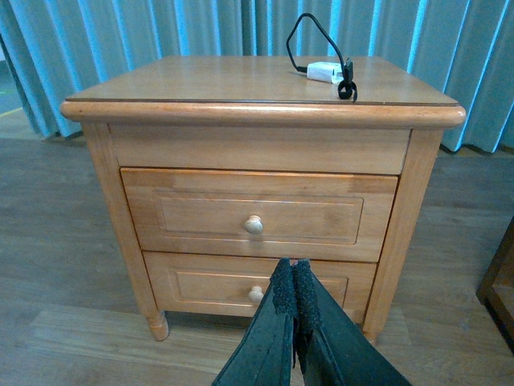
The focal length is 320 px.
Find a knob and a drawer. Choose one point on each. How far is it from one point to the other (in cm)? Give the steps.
Knob: pixel (254, 224), depth: about 44.4 cm
Drawer: pixel (316, 216), depth: about 45.0 cm
Difference in the image plane: about 8.9 cm
Depth difference = 45.0 - 44.4 = 0.6 cm
Total distance = sqrt(difference in the image plane^2 + depth difference^2) = sqrt(8.9^2 + 0.6^2) = 8.9 cm
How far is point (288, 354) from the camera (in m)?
0.064
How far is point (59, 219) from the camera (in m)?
1.047
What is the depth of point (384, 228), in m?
0.453
